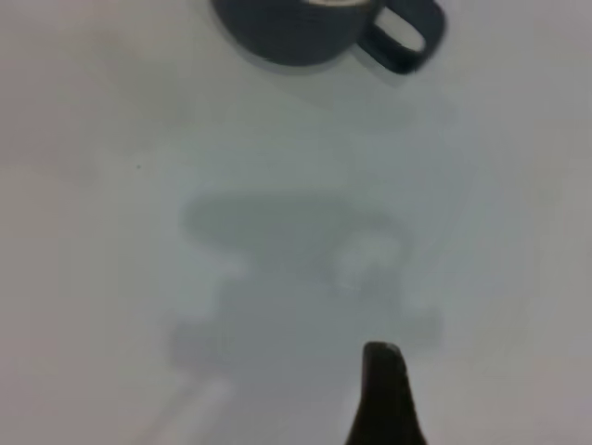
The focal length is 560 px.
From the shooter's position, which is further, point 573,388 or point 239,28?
point 573,388

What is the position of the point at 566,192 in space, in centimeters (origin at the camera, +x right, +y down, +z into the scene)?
(17.2, -1.9, 36.4)

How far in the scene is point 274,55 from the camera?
313 mm

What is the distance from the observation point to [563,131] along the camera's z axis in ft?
1.193

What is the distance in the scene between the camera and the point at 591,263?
0.368 metres

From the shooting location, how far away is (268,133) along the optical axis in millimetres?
323

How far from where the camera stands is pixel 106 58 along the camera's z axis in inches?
11.98

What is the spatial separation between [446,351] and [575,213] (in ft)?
0.402

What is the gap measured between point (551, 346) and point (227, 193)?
22.6 centimetres

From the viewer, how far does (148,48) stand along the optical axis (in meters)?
0.309

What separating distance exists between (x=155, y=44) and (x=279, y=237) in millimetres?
126

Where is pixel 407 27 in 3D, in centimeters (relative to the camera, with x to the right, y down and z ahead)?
(6.7, -11.7, 34.2)

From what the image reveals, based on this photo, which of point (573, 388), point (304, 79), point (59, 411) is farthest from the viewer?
point (573, 388)

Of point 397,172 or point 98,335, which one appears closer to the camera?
point 98,335

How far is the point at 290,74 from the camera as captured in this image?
326 mm

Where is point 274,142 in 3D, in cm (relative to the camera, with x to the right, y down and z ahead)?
(-1.2, -4.6, 32.3)

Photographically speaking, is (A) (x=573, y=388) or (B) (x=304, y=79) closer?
(B) (x=304, y=79)

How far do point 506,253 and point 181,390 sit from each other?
0.695 feet

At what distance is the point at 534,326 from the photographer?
0.359 m

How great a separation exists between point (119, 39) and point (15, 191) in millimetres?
97

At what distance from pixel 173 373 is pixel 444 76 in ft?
0.772

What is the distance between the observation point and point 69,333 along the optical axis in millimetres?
299

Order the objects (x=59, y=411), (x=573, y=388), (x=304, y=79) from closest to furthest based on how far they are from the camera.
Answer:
(x=59, y=411), (x=304, y=79), (x=573, y=388)
